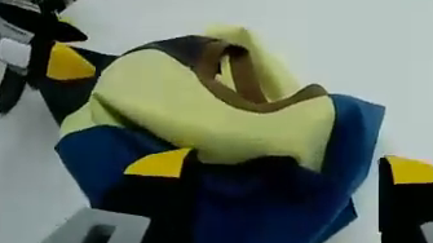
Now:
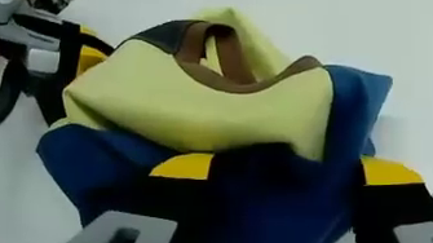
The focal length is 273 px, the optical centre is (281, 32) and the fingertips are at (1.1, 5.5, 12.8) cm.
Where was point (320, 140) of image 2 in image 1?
[321, 157]
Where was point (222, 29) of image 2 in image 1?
[237, 49]
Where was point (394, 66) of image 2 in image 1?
[389, 94]
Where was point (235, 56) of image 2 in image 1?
[248, 75]
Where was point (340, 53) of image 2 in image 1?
[340, 78]
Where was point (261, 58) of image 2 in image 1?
[272, 80]
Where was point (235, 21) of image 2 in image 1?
[248, 42]
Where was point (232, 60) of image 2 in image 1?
[244, 78]
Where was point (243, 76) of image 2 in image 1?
[255, 95]
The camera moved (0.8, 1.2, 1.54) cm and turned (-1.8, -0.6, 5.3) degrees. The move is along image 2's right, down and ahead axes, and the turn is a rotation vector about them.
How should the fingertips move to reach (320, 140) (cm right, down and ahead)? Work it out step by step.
Match in image 1: (321, 157)
Lens distortion: too large to triangulate
Depth: about 9.9 cm
Right of the camera: about 1.5 cm
Down from the camera: about 4.1 cm
From the fingertips = (right, down, depth) - fingertips = (1.5, 4.1, 9.9) - (1.1, 5.5, 12.8) = (0.4, -1.4, -2.9) cm
Between the fingers? maybe
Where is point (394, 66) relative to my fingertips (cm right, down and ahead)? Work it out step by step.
Match in image 1: (389, 94)
Lens distortion: too large to triangulate
Depth: about 18.3 cm
Right of the camera: about 8.1 cm
Down from the camera: about 2.4 cm
From the fingertips = (right, down, depth) - fingertips = (8.1, 2.4, 18.3) - (1.1, 5.5, 12.8) = (7.0, -3.1, 5.5) cm
Between the fingers? no
